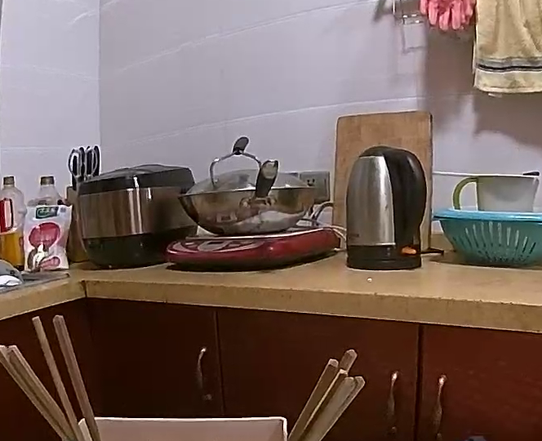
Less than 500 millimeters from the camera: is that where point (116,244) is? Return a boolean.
False
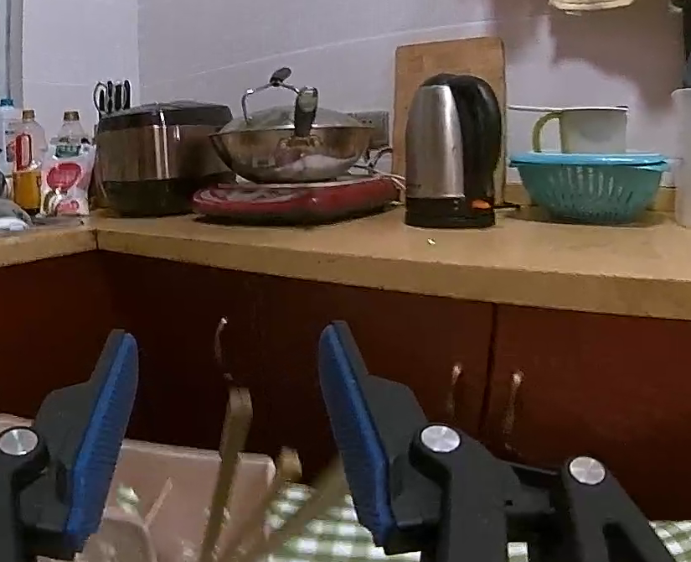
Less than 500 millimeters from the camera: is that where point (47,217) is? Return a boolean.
False
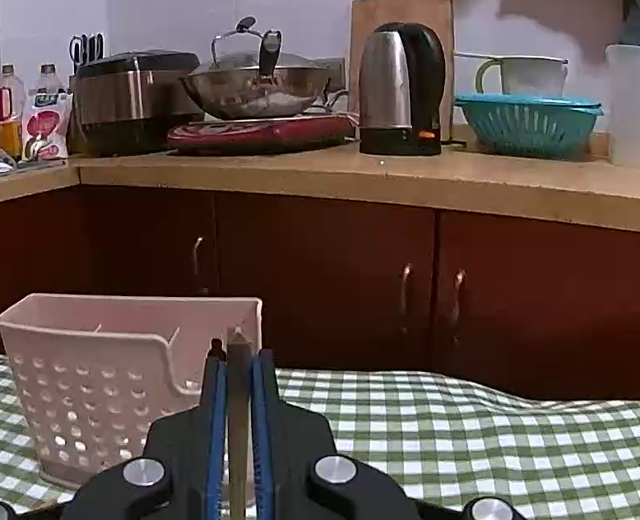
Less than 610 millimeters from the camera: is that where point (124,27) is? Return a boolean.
False
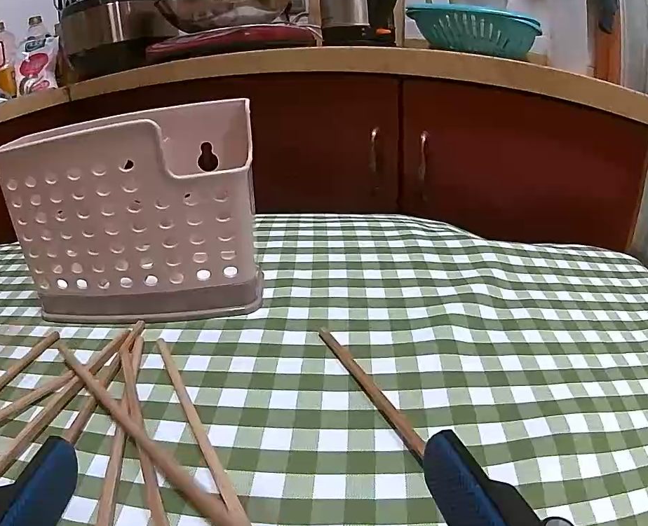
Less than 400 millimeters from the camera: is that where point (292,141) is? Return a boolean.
False
